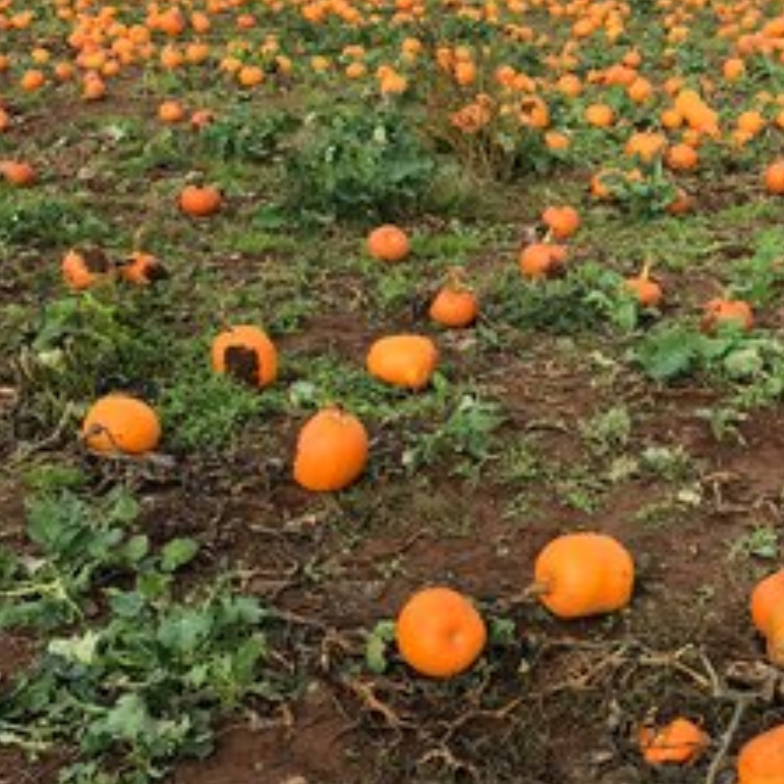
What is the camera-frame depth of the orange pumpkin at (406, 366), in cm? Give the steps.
Opposite edges: (365, 362), (438, 362)
True size across the view ≈ 37.5 cm
Size in pixels = 438 - 365 = 73 px
Focal length ≈ 1210 px
Depth = focal length · true size / size in pixels = 1210 · 37.5 / 73 = 621.6 cm
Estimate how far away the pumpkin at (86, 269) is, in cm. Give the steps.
Opposite edges: (60, 267), (112, 267)
True size across the view ≈ 30.1 cm
Size in pixels = 112 - 60 = 52 px
Depth = focal length · true size / size in pixels = 1210 · 30.1 / 52 = 700.4 cm
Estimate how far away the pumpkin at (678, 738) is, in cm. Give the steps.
Opposite edges: (638, 741), (709, 741)
True size across the view ≈ 22.3 cm
Size in pixels = 709 - 638 = 71 px
Depth = focal length · true size / size in pixels = 1210 · 22.3 / 71 = 380.0 cm
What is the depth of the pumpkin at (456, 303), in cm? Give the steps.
Opposite edges: (428, 306), (479, 306)
True size across the view ≈ 29.0 cm
Size in pixels = 479 - 428 = 51 px
Depth = focal length · true size / size in pixels = 1210 · 29.0 / 51 = 688.0 cm
